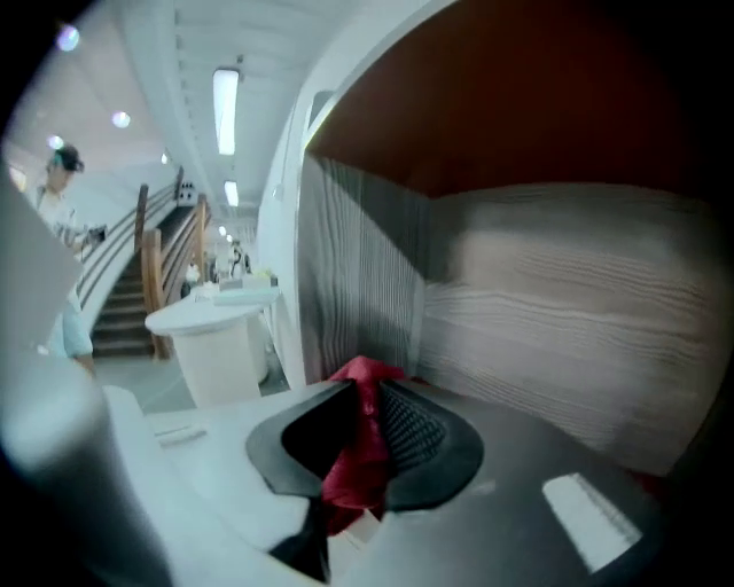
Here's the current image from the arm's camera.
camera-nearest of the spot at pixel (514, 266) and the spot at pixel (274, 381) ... the spot at pixel (514, 266)
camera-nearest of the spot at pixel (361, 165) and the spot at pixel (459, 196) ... the spot at pixel (361, 165)
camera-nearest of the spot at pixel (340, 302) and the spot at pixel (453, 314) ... the spot at pixel (340, 302)
